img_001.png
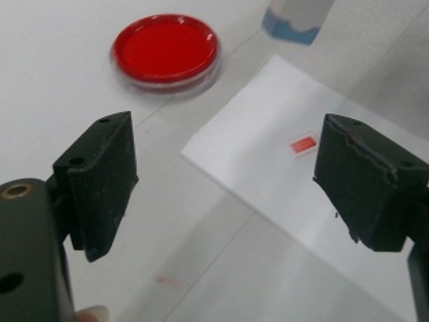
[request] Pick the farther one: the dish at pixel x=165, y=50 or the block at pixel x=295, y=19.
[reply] The dish
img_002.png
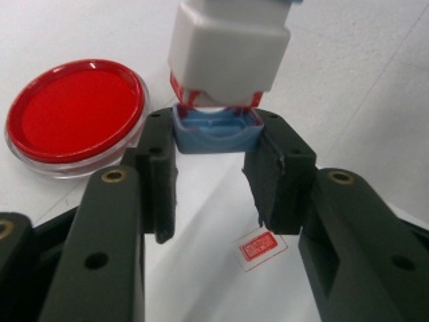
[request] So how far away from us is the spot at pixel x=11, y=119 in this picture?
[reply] 5.8 inches
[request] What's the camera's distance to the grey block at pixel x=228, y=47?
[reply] 3.2 inches
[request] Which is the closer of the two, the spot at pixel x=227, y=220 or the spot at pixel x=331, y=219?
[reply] The spot at pixel x=331, y=219
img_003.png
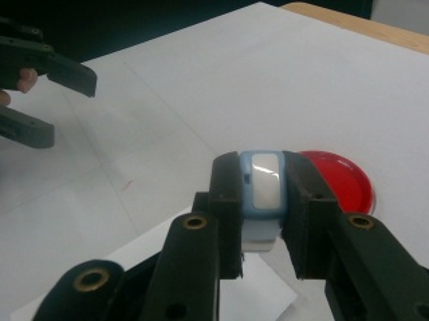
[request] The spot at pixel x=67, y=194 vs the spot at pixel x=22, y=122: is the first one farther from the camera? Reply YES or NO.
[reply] YES
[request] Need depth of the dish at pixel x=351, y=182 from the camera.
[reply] 8.1 inches
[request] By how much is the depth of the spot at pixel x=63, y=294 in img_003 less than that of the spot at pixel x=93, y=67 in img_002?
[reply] 4.7 inches
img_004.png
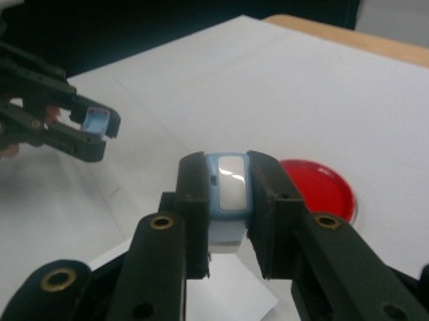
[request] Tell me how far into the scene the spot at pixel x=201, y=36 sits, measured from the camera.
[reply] 20.3 inches
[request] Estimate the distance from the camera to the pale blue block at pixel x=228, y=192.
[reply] 3.6 inches
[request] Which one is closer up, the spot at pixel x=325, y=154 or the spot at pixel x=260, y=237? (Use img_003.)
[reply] The spot at pixel x=260, y=237
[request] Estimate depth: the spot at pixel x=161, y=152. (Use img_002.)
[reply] 3.1 inches
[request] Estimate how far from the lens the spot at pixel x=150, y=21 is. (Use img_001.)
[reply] 8.9 inches
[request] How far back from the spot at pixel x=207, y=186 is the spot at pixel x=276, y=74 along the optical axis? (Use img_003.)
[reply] 4.4 inches
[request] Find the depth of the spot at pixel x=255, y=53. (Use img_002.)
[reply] 3.3 inches
